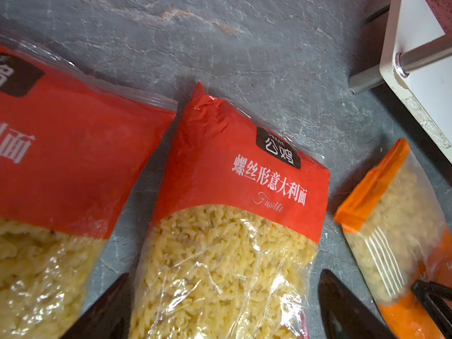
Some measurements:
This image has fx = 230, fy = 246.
Q: In a list sorted by decreasing x-coordinate, would an object exactly at the image centre come before or after the orange bag @ (390, 216)?
A: After
Q: If I poke the orange bag @ (390, 216) on its right side, will it slide toward the centre of the photo?
A: Yes
